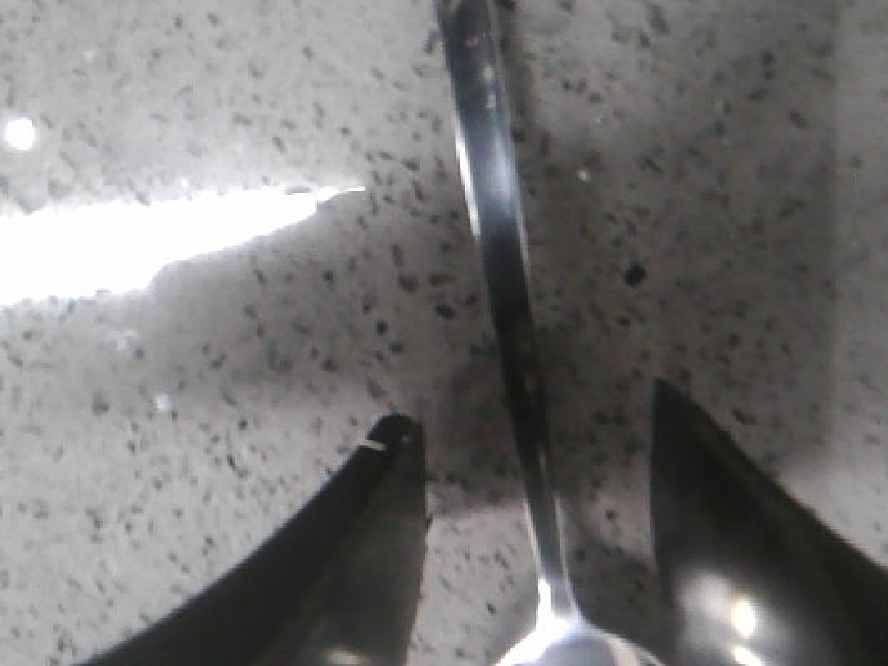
The spoon sits 4 cm from the gripper's fingertips.
